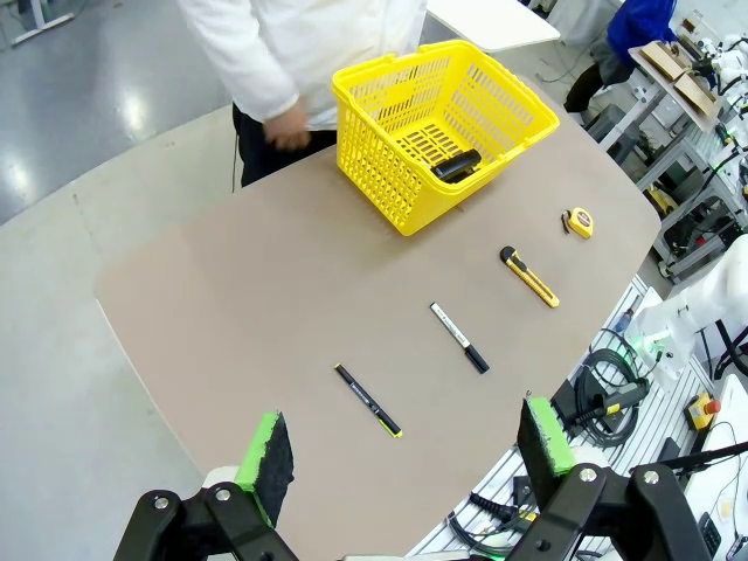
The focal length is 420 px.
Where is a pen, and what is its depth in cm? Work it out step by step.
Position in the image: (368, 399)
Edge pixels: (337, 364), (399, 436)
Apparent span = sqrt((399 - 337)^2 + (436 - 364)^2) = 95 px
True span ≈ 13.4 cm
Distance from the camera = focal length * true span / apparent span = 420 * 13.4 / 95 = 59.2 cm
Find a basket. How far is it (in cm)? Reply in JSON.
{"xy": [442, 130], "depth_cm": 84.3}
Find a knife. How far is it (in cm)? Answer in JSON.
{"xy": [531, 276], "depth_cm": 74.1}
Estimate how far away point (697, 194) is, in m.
1.801
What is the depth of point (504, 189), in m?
0.827
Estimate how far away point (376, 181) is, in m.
0.648
